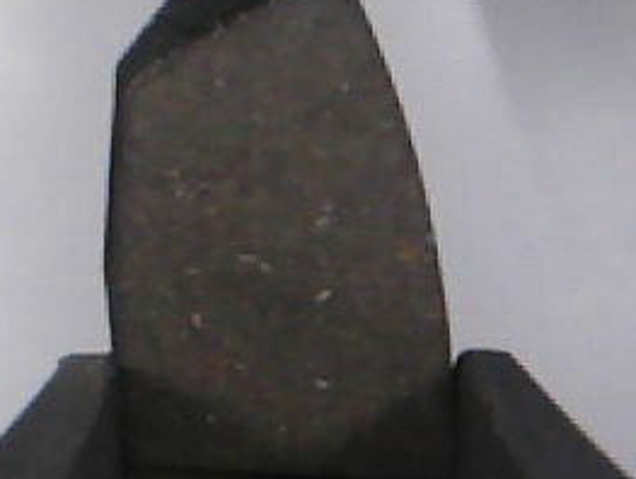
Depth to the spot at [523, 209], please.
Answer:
Around 1.73 m.
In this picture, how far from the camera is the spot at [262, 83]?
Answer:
Its depth is about 0.14 m.
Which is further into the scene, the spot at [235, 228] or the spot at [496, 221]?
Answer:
The spot at [496, 221] is further.
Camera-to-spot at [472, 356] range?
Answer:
Approximately 0.12 m.
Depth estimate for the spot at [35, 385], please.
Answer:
I'd say 1.53 m.
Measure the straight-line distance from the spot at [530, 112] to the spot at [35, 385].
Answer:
Around 0.88 m.
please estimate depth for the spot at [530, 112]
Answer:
Its depth is about 1.89 m.
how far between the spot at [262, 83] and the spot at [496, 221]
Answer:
About 1.60 m.
